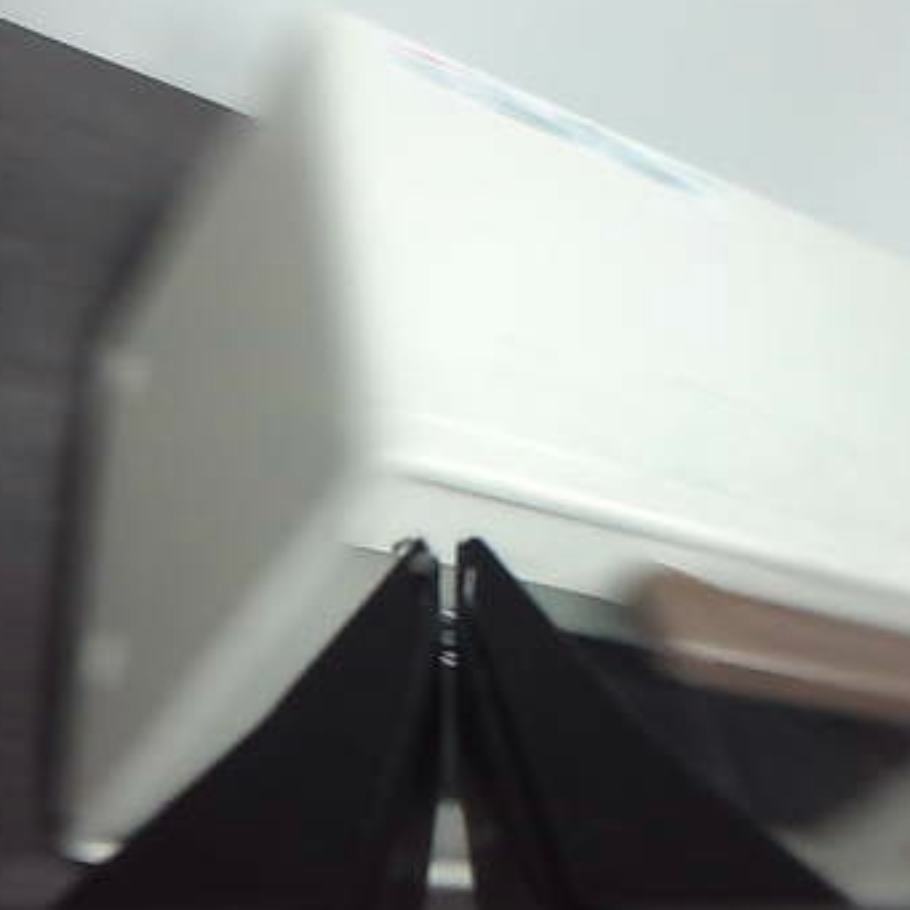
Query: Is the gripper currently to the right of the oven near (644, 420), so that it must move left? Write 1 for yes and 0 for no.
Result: 0
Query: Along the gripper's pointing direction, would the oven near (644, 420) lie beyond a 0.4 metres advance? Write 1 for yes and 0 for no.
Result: 0
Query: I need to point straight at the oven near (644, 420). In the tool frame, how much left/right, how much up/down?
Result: 0.049 metres to the right and 0.069 metres down
